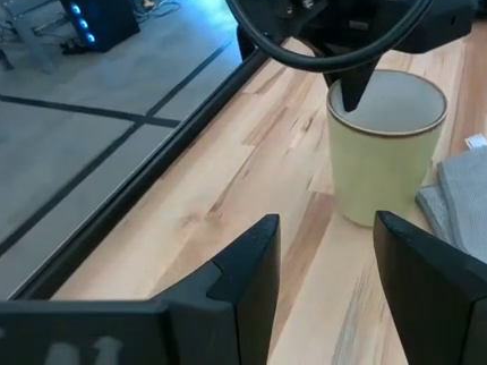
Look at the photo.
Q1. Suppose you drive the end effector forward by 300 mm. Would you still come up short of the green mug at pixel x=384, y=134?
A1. Nope.

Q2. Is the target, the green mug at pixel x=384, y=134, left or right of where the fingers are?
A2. Pretty sure it's right.

